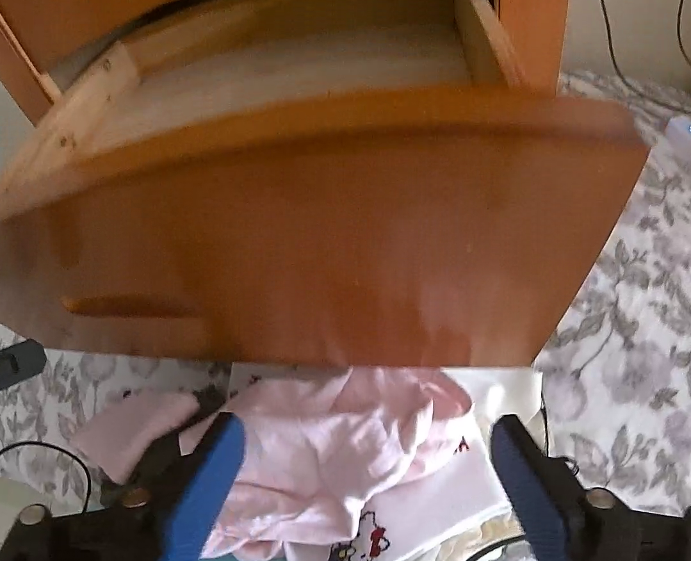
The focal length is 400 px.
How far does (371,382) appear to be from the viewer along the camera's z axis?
0.697ft

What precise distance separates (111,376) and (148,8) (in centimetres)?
37.0

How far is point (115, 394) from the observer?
14.47 inches

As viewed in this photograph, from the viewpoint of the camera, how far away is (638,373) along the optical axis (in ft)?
0.877

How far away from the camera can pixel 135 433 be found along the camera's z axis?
0.228 m

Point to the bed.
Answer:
[677, 321]

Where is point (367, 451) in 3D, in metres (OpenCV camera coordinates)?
(0.008, 0.068, 0.146)

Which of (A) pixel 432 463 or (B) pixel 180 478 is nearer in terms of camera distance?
(B) pixel 180 478

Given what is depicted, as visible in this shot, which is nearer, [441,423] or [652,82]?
[441,423]

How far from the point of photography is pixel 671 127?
1.257ft

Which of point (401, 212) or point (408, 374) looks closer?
point (401, 212)

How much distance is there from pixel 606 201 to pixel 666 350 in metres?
0.310

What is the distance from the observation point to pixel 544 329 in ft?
0.467

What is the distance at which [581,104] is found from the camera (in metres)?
0.071

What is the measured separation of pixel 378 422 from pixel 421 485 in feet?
0.176

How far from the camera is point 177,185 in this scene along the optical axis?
9.4 centimetres

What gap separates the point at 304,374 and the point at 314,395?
18 millimetres

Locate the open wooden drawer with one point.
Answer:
(292,244)

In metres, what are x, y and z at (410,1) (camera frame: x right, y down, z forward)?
(0.054, -0.255, 0.288)

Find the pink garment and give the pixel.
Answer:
(357, 462)
